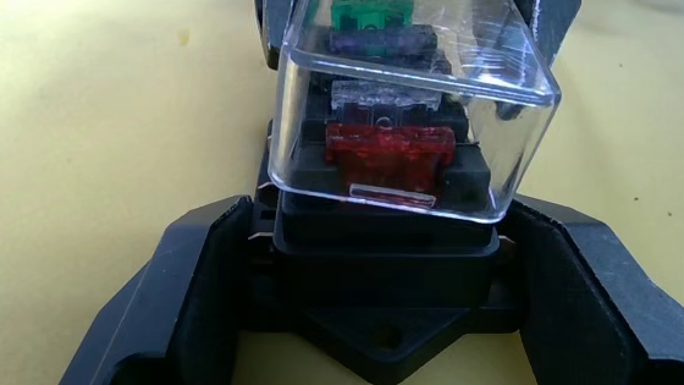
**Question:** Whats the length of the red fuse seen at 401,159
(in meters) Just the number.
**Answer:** 0.018

